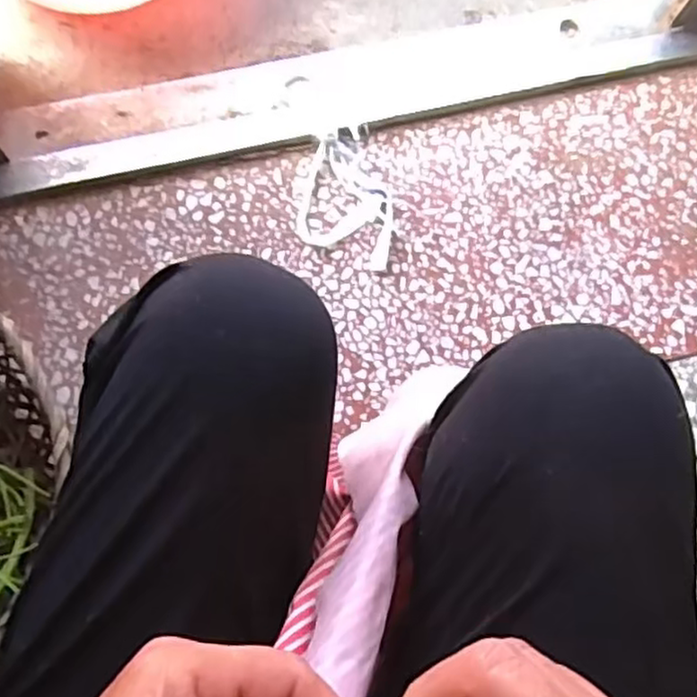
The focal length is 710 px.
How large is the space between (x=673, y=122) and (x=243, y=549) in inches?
30.77

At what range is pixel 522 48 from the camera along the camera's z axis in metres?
0.888

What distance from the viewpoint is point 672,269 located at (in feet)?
2.676

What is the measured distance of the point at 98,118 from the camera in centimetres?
84.7

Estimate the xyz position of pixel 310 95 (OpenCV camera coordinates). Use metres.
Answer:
(-0.046, -0.305, 0.858)

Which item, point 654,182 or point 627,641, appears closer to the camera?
point 627,641

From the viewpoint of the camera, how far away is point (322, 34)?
898mm

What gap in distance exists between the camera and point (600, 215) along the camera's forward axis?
0.829 m

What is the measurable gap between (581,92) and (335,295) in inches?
15.65

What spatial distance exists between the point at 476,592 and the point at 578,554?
0.055 m

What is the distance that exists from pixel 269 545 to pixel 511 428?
0.413ft

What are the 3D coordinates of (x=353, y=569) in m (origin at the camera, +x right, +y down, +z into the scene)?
(0.002, 0.105, 0.339)

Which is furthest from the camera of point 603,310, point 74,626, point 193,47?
point 193,47

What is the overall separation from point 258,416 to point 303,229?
50.9 centimetres

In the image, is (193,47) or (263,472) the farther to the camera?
(193,47)

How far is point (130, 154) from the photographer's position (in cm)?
82.6

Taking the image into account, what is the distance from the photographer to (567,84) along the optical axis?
0.871m

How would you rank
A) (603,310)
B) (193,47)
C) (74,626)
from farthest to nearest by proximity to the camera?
1. (193,47)
2. (603,310)
3. (74,626)

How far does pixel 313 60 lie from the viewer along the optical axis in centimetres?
87.8

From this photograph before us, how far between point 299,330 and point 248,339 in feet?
0.097

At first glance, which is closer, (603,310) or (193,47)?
(603,310)

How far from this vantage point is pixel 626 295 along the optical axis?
0.805 meters

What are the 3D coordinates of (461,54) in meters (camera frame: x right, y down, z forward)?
(0.140, -0.365, 0.883)
